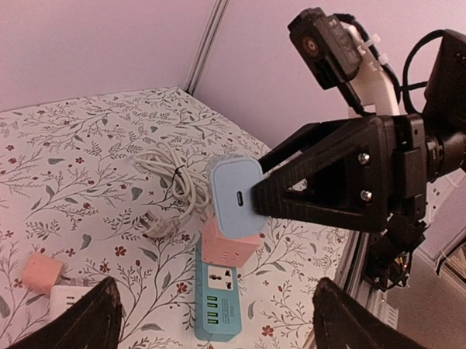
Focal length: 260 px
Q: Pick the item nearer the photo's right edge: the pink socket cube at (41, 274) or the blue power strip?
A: the blue power strip
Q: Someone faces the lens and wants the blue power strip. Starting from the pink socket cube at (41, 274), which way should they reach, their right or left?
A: left
